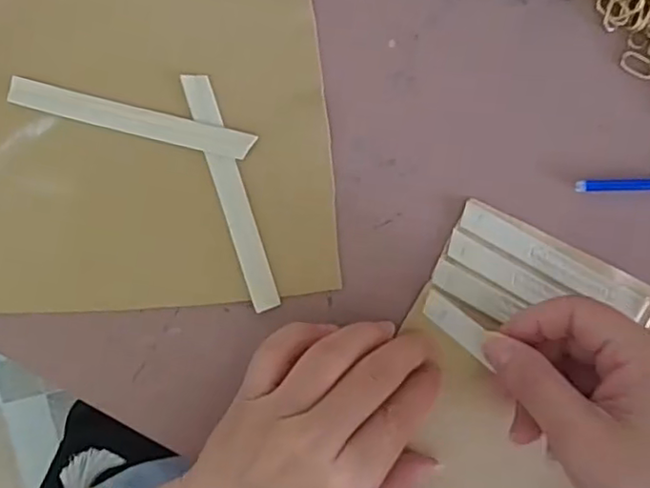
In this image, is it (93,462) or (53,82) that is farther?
(93,462)

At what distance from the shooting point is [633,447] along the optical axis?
233 millimetres

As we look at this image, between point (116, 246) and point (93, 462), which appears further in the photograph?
point (93, 462)

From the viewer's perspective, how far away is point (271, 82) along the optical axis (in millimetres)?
297

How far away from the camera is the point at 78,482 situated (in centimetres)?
39.1

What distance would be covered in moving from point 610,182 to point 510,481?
6.19 inches

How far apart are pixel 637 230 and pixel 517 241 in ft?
0.203

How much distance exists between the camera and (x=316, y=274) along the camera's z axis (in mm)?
302

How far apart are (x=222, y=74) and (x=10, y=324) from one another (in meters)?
0.163

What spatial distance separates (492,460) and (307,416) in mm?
111

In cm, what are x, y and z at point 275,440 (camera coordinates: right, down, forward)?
(-2.1, 8.3, 25.9)

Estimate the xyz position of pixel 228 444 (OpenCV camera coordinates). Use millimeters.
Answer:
(-43, 90, 275)

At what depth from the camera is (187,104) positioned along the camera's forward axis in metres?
0.295

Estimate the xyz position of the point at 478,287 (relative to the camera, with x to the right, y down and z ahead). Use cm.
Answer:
(7.5, 2.1, 30.0)

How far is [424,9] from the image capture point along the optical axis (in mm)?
298

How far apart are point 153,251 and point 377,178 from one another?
0.385 ft

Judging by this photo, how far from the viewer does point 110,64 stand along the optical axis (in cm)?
29.4

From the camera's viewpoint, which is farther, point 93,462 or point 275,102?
point 93,462

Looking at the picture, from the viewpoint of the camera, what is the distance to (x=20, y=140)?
295 millimetres

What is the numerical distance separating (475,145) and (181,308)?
16.6 centimetres

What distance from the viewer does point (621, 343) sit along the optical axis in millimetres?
245
